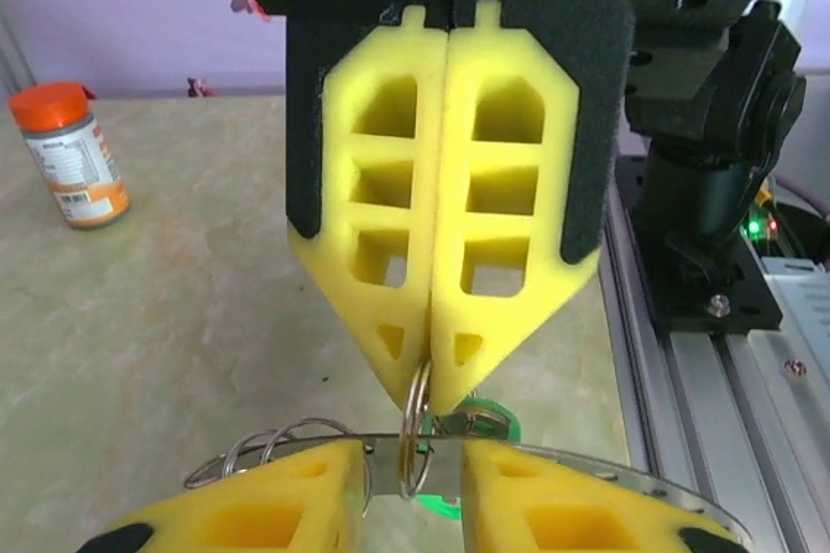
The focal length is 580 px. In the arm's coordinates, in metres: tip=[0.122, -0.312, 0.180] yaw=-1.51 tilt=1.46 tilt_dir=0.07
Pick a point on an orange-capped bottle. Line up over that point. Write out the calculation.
Orange-capped bottle: at (70, 154)
Spot straight below the gripper: (410, 432)
Offset right in the image ~ -0.272 m
Offset up in the image ~ 0.335 m
Image right, in the arm's axes = (cos(yaw), sin(yaw)) = (cos(-1.51), sin(-1.51)) = (0.061, -0.998)
Image up, in the arm's axes = (-sin(yaw), cos(yaw)) = (0.998, 0.061)
Move = offset right * image right + offset up * image up = -0.272 * (0.061, -0.998) + 0.335 * (0.998, 0.061) = (0.318, 0.292) m
Target = tip + move = (0.122, -0.312) + (0.318, 0.292) = (0.440, -0.020) m
Distance to move = sqrt(0.318**2 + 0.292**2) = 0.432 m
Lined up before the move (within 0.02 m)? 0.432 >= 0.02, so no
